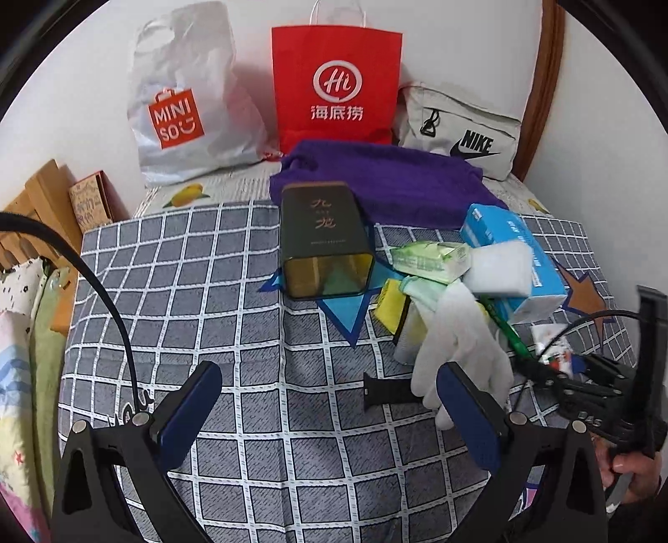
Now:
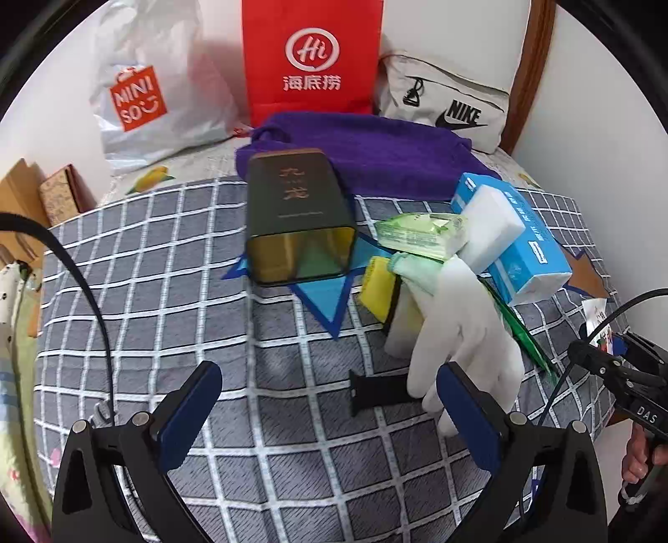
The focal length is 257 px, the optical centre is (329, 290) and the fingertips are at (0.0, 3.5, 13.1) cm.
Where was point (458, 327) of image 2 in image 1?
[455, 338]
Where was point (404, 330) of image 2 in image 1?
[410, 341]
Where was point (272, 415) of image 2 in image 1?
[297, 406]
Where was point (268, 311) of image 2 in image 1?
[297, 321]
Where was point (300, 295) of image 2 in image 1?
[325, 309]
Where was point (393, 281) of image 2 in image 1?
[403, 300]
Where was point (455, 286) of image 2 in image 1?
[455, 306]
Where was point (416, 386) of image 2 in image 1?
[417, 388]
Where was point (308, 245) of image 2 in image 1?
[333, 266]
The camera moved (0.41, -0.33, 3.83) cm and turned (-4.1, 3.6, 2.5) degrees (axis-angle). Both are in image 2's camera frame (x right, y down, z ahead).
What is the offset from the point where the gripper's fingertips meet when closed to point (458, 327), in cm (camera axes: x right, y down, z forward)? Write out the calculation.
In image 1: (455, 338)
Lens distortion: significant, but it mostly cancels in the depth
Corrected for the turn = (455, 338) rotated by (4.1, -3.6, -2.5) degrees = (436, 313)
Parallax in x = 436 - 458 = -22 px
Pixels from centre = 436 - 329 = 107 px
Depth = (focal length * move right - pixels from centre * move ahead) / parallax = (257 * 0.41 - 107 * 3.83) / (-22) = (105.37 - 409.81) / (-22) = -304.44 / (-22) = 13.8 cm
Right of the camera: about 7.6 cm
Down from the camera: about 2.2 cm
Offset = (right, down, depth) - fingertips = (7.6, 2.2, 13.8) - (0.0, 3.5, 13.1) = (7.6, -1.3, 0.7) cm
Would the fingertips close on that exact spot? no
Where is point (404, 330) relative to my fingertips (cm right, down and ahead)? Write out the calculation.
In image 1: (410, 341)
Lens distortion: too large to triangulate
Depth by eye: about 16.3 cm
Right of the camera: about 4.9 cm
Down from the camera: about 2.6 cm
Offset = (right, down, depth) - fingertips = (4.9, 2.6, 16.3) - (0.0, 3.5, 13.1) = (4.9, -0.9, 3.2) cm
Would the fingertips close on that exact spot? no
